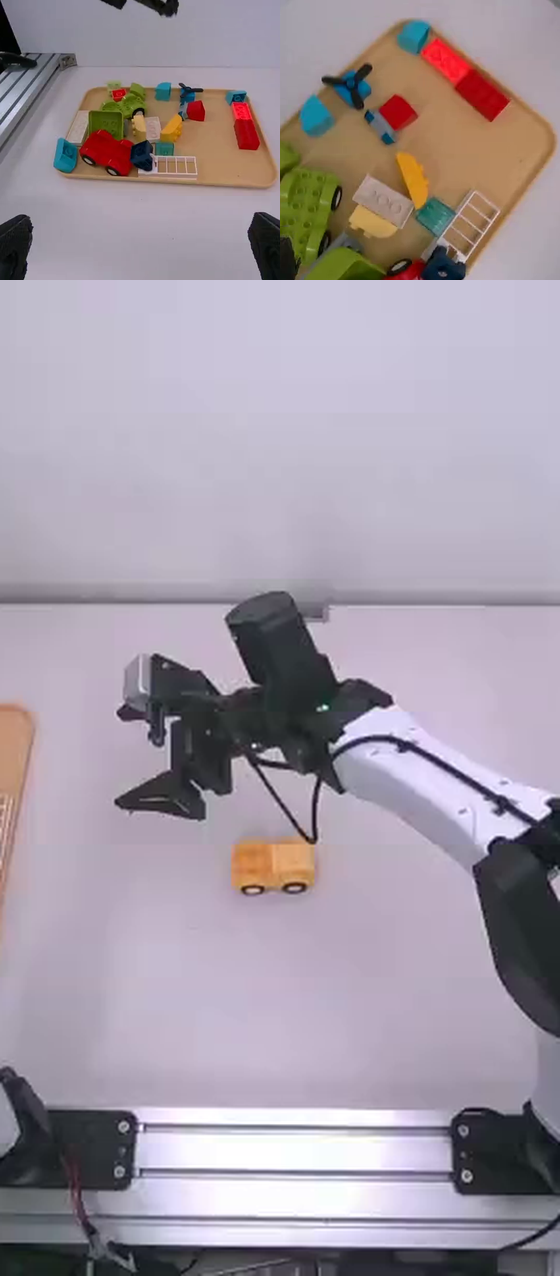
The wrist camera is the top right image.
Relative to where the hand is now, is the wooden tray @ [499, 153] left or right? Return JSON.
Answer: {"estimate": "right"}
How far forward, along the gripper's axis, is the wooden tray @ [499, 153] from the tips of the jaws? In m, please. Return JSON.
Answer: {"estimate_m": 0.250}
